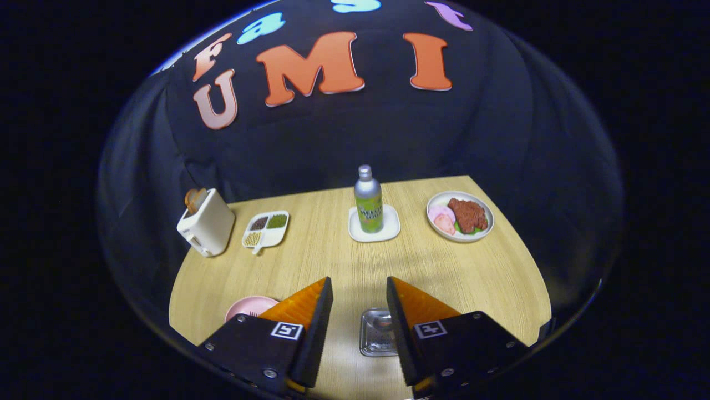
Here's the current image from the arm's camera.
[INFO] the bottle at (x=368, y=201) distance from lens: 385 millimetres
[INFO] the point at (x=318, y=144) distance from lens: 620 millimetres
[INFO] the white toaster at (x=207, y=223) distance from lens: 403 millimetres
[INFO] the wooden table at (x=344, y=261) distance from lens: 408 millimetres
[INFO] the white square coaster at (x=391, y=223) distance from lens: 481 millimetres
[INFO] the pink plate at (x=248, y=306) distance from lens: 296 millimetres
